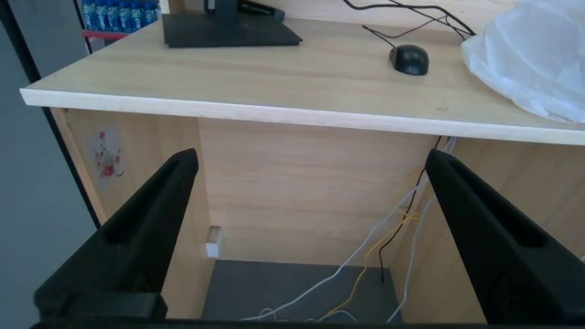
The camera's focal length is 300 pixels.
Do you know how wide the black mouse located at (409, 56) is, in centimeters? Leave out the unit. 5.3
